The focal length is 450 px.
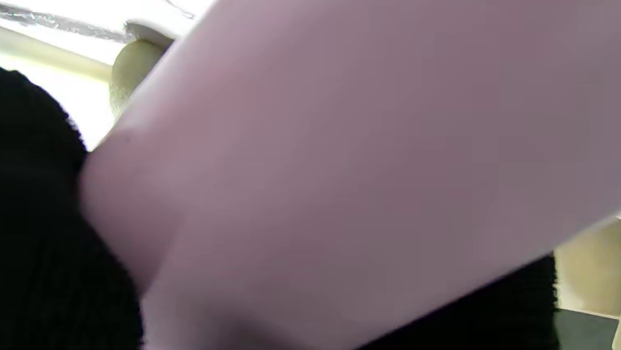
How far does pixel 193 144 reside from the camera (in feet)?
0.228

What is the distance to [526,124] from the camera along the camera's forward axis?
6.5 centimetres

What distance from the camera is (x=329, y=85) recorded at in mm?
65

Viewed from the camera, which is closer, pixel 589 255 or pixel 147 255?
pixel 147 255

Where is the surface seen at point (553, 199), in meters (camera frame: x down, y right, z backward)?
(0.004, 0.038, -0.070)

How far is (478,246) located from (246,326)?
4.3cm

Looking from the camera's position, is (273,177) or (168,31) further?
(168,31)

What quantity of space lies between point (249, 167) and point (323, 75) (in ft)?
0.057

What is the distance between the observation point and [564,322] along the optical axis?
51.0 cm

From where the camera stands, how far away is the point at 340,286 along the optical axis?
76 millimetres

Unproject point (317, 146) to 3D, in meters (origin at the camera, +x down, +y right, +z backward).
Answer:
(-0.004, 0.001, -0.067)

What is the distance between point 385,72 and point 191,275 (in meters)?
0.045

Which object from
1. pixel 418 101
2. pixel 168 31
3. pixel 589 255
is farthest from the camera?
pixel 589 255

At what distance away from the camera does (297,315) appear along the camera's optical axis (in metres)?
0.078

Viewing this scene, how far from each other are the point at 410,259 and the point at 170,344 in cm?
4.8

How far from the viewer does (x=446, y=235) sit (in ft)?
0.235

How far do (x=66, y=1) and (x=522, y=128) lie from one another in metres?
0.292

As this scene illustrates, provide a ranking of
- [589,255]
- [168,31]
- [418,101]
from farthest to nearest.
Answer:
[589,255], [168,31], [418,101]

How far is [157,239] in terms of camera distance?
0.074 m

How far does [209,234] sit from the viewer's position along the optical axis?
73 millimetres

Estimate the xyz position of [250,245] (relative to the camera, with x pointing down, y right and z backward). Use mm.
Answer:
(12, -10, -73)

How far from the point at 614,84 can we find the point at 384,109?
31mm
